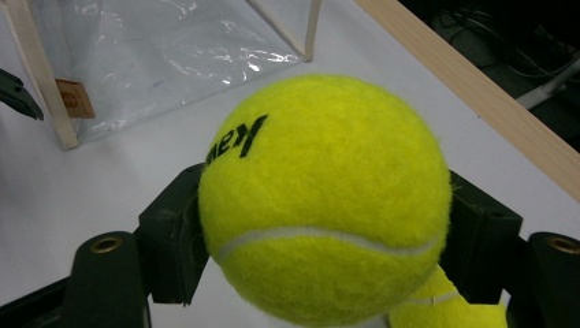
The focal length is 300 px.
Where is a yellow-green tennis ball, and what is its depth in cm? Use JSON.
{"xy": [324, 187], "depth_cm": 5.7}
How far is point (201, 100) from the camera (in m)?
0.284
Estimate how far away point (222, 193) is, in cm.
6.5
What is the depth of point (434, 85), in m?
0.341
